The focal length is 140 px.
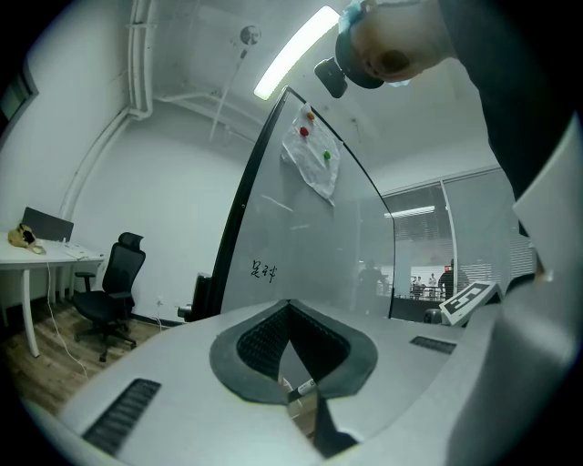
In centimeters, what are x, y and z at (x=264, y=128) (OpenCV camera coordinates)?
(-5.3, -22.2, 24.7)

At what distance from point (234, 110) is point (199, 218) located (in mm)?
1830

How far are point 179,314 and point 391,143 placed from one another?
2.923 m

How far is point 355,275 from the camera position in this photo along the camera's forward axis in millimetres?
436

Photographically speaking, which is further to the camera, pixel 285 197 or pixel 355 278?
pixel 355 278

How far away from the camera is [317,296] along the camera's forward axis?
0.982 ft

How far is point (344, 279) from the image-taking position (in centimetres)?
38.4

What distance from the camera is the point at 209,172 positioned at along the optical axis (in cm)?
188.7

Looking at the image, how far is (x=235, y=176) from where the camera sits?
2164mm

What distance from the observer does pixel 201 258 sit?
178.1cm

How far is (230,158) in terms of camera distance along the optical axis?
2.103 m

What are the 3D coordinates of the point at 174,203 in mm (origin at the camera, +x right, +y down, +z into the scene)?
(-1610, -422, 1571)

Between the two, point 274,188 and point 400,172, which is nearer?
point 274,188

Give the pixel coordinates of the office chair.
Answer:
(113,281)

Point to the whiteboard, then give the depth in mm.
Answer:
[309,255], 292 mm

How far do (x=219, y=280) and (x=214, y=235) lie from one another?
6.665 ft

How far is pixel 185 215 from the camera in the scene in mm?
1669

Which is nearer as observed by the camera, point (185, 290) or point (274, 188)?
point (274, 188)

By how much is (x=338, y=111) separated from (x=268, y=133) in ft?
7.889
